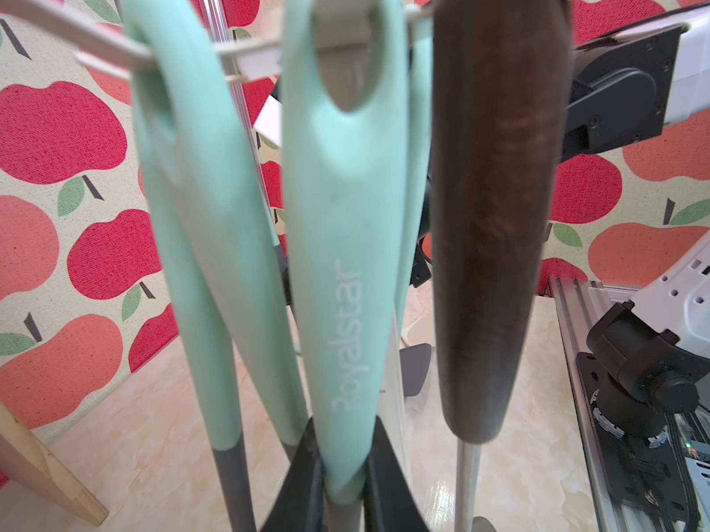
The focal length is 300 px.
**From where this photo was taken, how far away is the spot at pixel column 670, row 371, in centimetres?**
29.8cm

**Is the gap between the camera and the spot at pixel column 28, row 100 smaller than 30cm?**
no

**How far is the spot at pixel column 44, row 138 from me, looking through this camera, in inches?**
16.8in

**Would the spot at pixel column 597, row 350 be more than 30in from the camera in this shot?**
no

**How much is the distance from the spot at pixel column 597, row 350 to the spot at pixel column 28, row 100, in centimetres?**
81.9cm

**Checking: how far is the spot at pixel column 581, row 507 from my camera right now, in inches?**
13.0in

